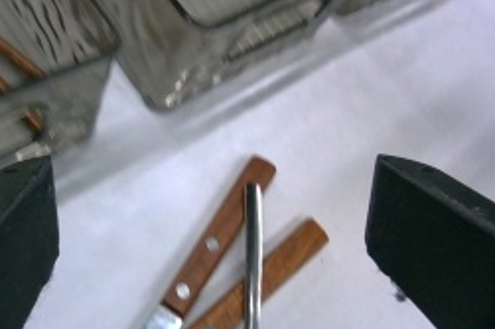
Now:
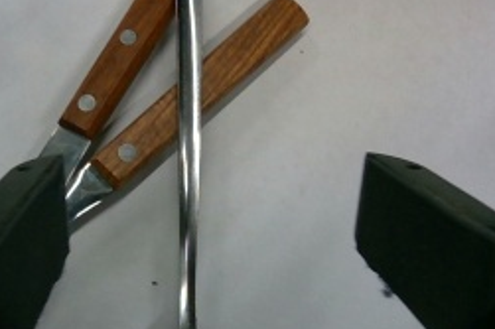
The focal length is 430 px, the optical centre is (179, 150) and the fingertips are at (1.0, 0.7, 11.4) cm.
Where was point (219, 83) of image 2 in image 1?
[270, 283]
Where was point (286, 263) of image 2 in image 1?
out of view
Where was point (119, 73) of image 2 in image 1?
[205, 270]
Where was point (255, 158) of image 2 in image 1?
out of view
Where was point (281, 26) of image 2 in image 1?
[311, 243]
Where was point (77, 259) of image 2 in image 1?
out of view
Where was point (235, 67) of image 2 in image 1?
[281, 272]
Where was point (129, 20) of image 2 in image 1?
[212, 232]
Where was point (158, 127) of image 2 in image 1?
[230, 313]
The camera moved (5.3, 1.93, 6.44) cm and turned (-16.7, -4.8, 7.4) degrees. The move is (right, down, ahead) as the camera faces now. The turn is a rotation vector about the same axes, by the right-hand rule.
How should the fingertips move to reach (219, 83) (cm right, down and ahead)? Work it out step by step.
Match in image 1: (270, 283)
Lens distortion: small
With the camera's turn undone = (270, 283) rotated by (16.7, 4.8, -7.4) degrees = (312, 141)
Disparity in x = 312 - 219 = 93 px
Pixels from centre = 312 - 179 = 133 px
Depth = (focal length × move right - pixels from centre × move ahead) / disparity = (430 × 5.3 - 133 × 6.44) / 93 = (2279 - 856.52) / 93 = 1422.48 / 93 = 15.3 cm
Right of the camera = (x - centre x) × depth / focal length = (219 - 179) × 15.3 / 430 = 1.4 cm
Down from the camera = (y - centre y) × depth / focal length = (83 - 150) × 15.3 / 430 = -2.4 cm
Offset = (right, down, depth) - fingertips = (1.4, -2.4, 15.3) - (1.0, 0.7, 11.4) = (0.4, -3.1, 3.9) cm
If I closed now, would that point be between the fingertips? no
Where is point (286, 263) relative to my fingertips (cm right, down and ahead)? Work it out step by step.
Match in image 1: out of view, so can't triangulate
Depth by eye ≈ 15.3 cm
Right of the camera = (x - centre x) × depth / focal length = (286 - 179) × 15.3 / 430 = 3.8 cm
Down from the camera = (y - centre y) × depth / focal length = (263 - 150) × 15.3 / 430 = 4.0 cm
Offset = (right, down, depth) - fingertips = (3.8, 4.0, 15.3) - (1.0, 0.7, 11.4) = (2.8, 3.3, 3.9) cm
If I closed now, would that point be between the fingertips? no
